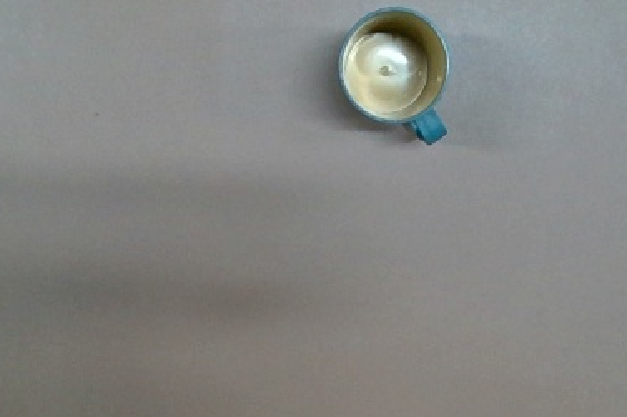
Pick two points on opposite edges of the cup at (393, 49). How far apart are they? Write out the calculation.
True span ≈ 9.0 cm
Opposite edges: (392, 124), (395, 8)
Span in pixels = √((395 - 392)² + (124 - 8)²) = 116 px
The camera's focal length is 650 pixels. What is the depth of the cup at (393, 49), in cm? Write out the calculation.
Distance = focal length × true span / span in pixels = 650 × 9.0 / 116 = 50.4 cm
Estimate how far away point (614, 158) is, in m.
0.572
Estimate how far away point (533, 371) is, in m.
0.622
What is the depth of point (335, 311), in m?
0.614
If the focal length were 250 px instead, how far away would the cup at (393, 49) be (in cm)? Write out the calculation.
Distance = focal length × true span / span in pixels = 250 × 9.0 / 116 = 19.4 cm
